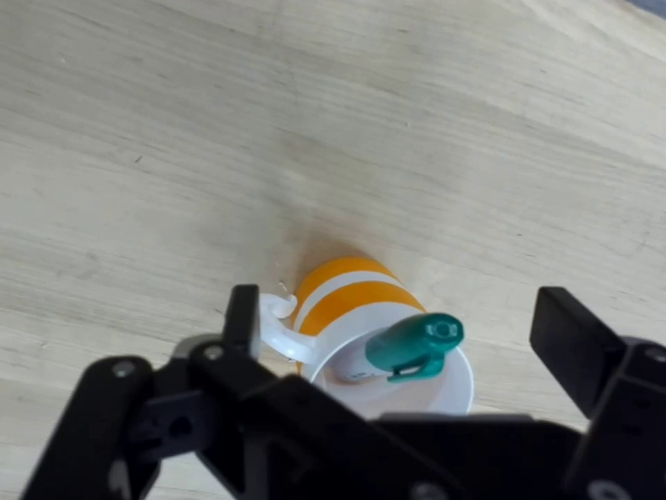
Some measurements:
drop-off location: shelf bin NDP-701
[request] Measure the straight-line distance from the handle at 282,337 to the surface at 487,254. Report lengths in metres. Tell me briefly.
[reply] The estimated distance from the surface at 487,254 to the handle at 282,337 is 0.136 m.
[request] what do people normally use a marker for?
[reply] writing or drawing
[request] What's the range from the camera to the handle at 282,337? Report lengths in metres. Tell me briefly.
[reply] The camera is separated from the handle at 282,337 by 0.219 m.
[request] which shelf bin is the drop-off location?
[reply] NDP-701
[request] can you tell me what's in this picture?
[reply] a black robot gripper is over a striped cup with a marker standing in it, on a pale wooden surface.
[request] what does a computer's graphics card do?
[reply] it renders the images and video that get shown on the screen.
